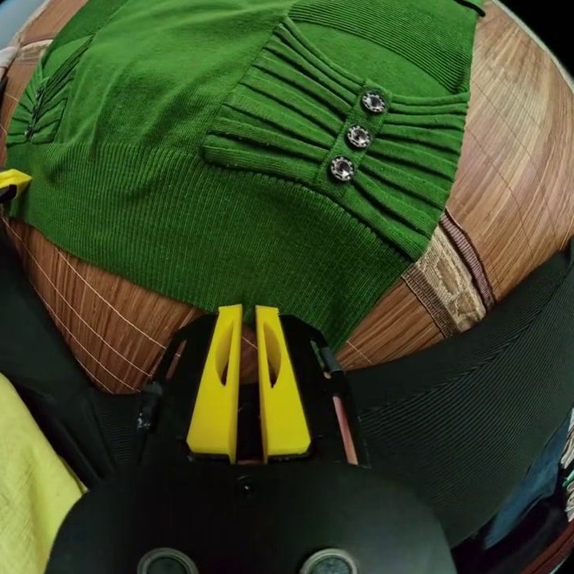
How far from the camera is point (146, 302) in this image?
17.5 cm

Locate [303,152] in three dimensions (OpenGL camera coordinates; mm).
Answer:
(12, 81, -124)

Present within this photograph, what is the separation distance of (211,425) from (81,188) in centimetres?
22.5

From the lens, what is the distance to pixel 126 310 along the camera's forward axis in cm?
18.1

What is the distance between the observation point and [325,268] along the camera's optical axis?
0.154 metres

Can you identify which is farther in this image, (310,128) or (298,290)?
(298,290)

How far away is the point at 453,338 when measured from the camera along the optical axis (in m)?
0.175

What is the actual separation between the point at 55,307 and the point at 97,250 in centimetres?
16.0

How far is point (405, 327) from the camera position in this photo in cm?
17.6

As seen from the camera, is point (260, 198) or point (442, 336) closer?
point (260, 198)

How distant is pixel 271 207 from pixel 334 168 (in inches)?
1.83

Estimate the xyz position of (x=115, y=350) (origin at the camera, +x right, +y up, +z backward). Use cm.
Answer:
(-20.0, -6.9, -20.4)

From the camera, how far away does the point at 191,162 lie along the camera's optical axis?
0.128 meters

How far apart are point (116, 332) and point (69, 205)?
0.473 feet

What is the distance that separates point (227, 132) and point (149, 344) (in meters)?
0.200

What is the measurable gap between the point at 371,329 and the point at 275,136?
156mm

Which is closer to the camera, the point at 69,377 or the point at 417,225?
the point at 417,225

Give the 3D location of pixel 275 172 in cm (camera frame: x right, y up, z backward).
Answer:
(-0.5, 7.0, -12.8)

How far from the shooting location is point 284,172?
0.128 metres

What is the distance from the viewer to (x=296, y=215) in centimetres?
14.0

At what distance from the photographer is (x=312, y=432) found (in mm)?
59
